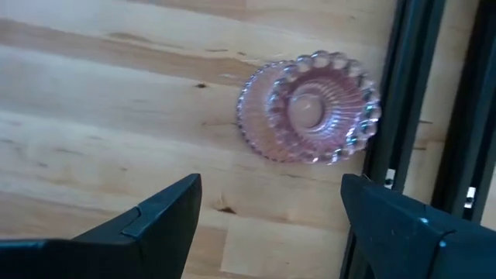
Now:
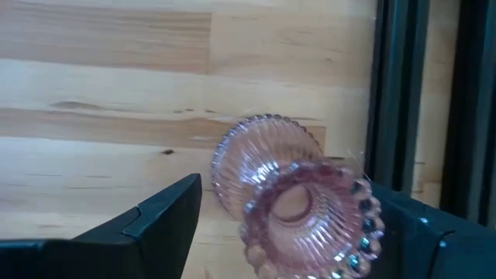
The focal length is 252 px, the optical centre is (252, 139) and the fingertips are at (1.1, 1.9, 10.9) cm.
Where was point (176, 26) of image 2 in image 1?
out of view
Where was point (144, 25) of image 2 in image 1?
out of view
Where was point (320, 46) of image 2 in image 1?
[346, 4]
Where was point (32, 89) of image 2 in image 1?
[93, 19]
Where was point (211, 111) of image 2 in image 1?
[242, 53]
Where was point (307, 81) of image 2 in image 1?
[331, 35]
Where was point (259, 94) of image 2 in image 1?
[287, 43]
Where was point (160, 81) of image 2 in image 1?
[201, 23]
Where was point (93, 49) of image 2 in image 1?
out of view
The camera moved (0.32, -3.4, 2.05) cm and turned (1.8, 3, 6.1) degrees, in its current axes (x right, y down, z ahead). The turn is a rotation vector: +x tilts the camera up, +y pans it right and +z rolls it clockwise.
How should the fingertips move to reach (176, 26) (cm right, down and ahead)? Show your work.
Match in image 1: out of view, so can't triangulate
Estimated depth ~ 14.2 cm
Right of the camera = (x - centre x) * depth / focal length = (176 - 252) * 14.2 / 252 = -4.3 cm
Down from the camera = (y - centre y) * depth / focal length = (26 - 139) * 14.2 / 252 = -6.4 cm
Offset = (right, down, depth) - fingertips = (-4.3, -6.4, 14.2) - (1.1, 1.9, 10.9) = (-5.4, -8.3, 3.3) cm
Between the fingers? no
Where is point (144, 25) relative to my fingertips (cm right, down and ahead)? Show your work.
Match in image 1: out of view, so can't triangulate
Estimated depth ~ 14.1 cm
Right of the camera = (x - centre x) * depth / focal length = (144 - 252) * 14.1 / 252 = -6.0 cm
Down from the camera = (y - centre y) * depth / focal length = (25 - 139) * 14.1 / 252 = -6.4 cm
Offset = (right, down, depth) - fingertips = (-6.0, -6.4, 14.1) - (1.1, 1.9, 10.9) = (-7.1, -8.3, 3.2) cm
Between the fingers? no
